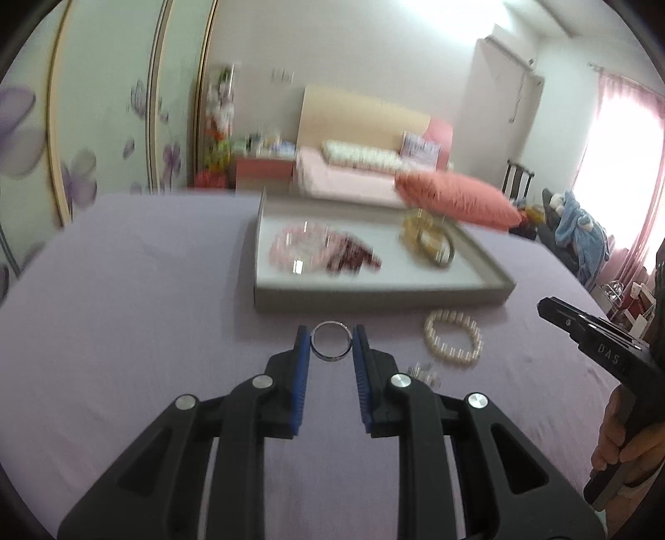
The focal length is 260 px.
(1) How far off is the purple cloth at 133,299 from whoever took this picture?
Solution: ~19.3 centimeters.
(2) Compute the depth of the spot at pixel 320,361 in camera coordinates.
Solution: ~19.3 centimeters.
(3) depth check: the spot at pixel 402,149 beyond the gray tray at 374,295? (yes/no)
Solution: Yes.
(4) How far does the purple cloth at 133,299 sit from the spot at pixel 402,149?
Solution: ~232.6 centimeters.
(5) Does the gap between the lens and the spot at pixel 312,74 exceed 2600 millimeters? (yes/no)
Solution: No.
